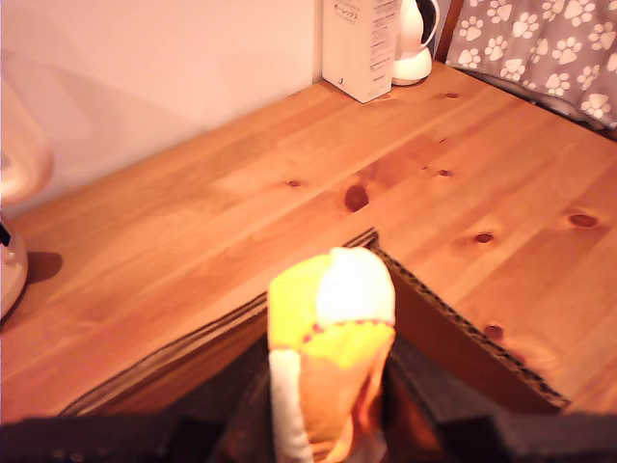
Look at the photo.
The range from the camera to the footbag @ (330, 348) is 84 millimetres.
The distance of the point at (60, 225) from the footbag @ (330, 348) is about 458 millimetres.
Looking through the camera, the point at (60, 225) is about 456 millimetres away.
